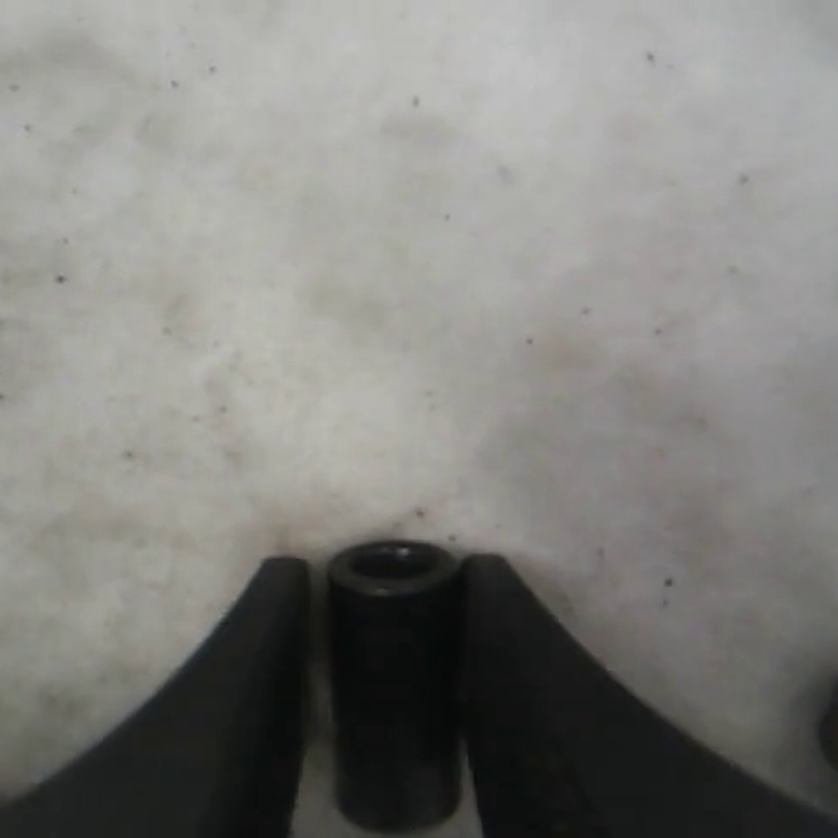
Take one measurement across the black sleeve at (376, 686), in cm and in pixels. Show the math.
Physical size ≈ 1.7 cm
Opposite edges: (330, 685), (458, 688)
Size in the image = sqrt((458 - 330)^2 + (688 - 685)^2) = 128 px
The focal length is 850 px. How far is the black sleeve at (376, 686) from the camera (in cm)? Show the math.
Depth = focal length * physical size / size in the image = 850 * 1.7 / 128 = 11.3 cm
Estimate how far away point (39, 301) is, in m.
0.121
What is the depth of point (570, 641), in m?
0.093
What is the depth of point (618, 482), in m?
0.122
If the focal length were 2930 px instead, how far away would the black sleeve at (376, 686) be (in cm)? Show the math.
Depth = focal length * physical size / size in the image = 2930 * 1.7 / 128 = 38.9 cm
